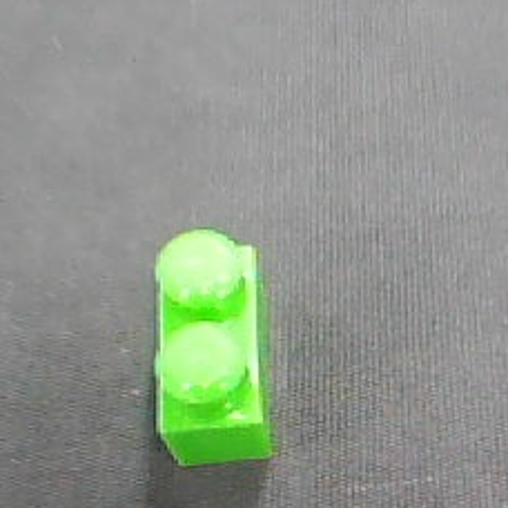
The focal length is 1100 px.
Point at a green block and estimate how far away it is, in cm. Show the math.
Pixel: (210, 364)
Opposite edges: (206, 230), (215, 461)
Size in the image = √((215 − 206)² + (461 − 230)²) = 231 px
Real size ≈ 7.4 cm
Depth = focal length × real size / size in the image = 1100 × 7.4 / 231 = 35.2 cm
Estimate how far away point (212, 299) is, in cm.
33.4
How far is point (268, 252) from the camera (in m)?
0.394
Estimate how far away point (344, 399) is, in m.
0.372
